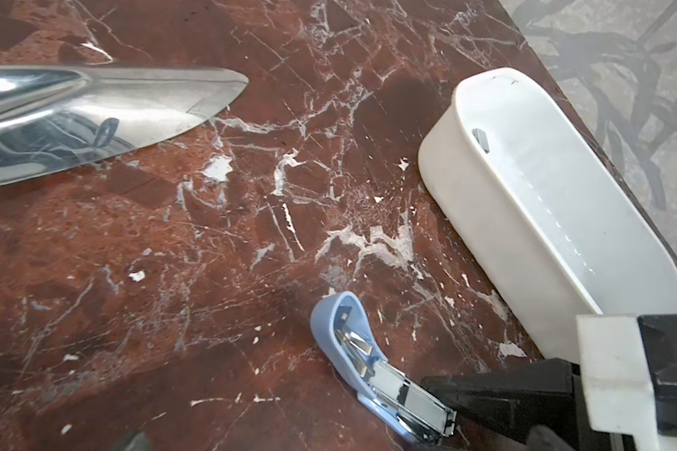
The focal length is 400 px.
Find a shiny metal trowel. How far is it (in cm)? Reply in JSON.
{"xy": [61, 118], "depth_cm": 19.2}
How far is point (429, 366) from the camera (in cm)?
25.9
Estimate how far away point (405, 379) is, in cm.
22.5
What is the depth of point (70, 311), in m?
0.177
